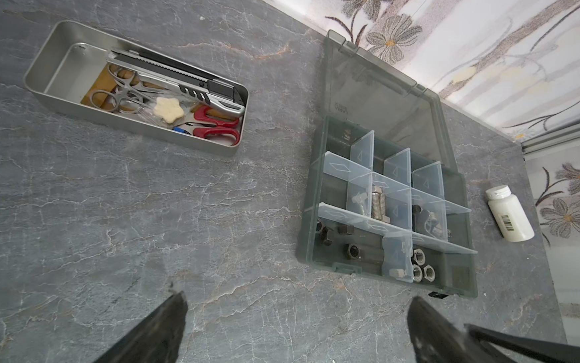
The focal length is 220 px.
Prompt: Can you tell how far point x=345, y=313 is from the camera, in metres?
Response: About 0.293 metres.

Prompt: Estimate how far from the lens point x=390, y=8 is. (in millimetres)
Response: Roughly 415 millimetres from the viewpoint.

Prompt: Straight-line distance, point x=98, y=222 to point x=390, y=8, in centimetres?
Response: About 54.6 centimetres, straight-line.

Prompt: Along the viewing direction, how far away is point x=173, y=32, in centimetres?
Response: It's roughly 29.9 centimetres from the lens.

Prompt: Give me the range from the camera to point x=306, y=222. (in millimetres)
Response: It's 278 millimetres away.

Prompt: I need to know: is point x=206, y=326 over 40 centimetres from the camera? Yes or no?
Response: No

